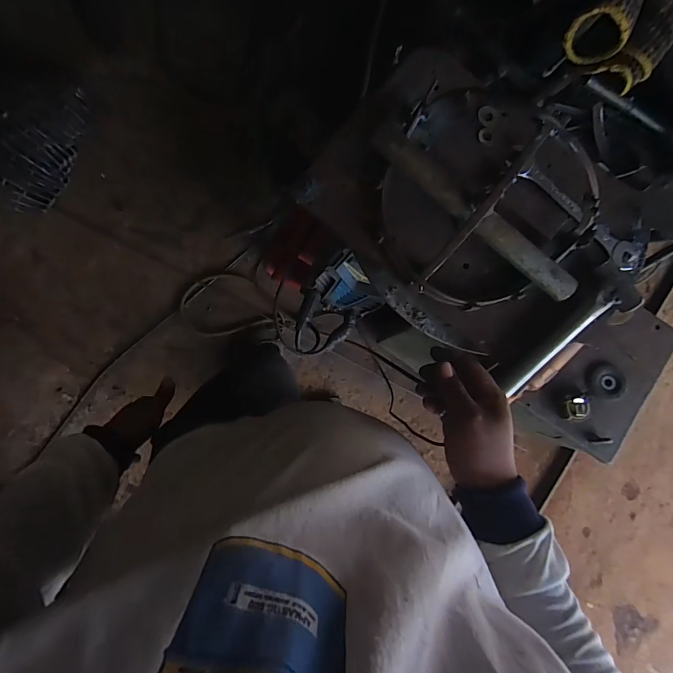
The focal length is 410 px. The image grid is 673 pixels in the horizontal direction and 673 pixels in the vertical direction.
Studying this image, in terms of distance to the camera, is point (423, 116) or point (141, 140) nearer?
point (423, 116)

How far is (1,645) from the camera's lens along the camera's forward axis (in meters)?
0.134

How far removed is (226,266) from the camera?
1281mm

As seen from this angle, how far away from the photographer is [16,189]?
1.169 meters

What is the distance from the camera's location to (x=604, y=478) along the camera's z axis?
50.92 inches

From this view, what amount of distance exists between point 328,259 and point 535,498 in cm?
104.7

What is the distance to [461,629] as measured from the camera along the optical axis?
8.55 inches

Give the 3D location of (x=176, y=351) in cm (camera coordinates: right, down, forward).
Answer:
(-48.3, 4.5, 124.1)

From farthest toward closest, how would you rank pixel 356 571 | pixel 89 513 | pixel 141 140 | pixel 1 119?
pixel 141 140 → pixel 1 119 → pixel 89 513 → pixel 356 571

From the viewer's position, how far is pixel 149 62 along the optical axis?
1.340m

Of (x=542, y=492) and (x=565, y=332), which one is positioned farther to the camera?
(x=542, y=492)

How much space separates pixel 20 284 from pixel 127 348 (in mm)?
354

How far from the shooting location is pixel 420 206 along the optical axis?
50.8cm

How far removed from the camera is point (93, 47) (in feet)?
4.222

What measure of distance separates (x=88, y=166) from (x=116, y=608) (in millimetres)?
1423

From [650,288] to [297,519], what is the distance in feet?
5.284

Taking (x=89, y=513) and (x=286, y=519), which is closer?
(x=286, y=519)

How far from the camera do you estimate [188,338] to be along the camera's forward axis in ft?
4.090

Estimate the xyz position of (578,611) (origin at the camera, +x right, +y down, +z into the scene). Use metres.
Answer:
(0.197, 0.224, 0.334)

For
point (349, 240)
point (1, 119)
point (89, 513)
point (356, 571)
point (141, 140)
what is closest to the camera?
point (356, 571)

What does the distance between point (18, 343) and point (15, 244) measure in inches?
11.48

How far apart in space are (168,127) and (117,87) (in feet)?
0.569

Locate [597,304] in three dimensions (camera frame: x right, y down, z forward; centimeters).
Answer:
(31.4, -3.8, 49.3)
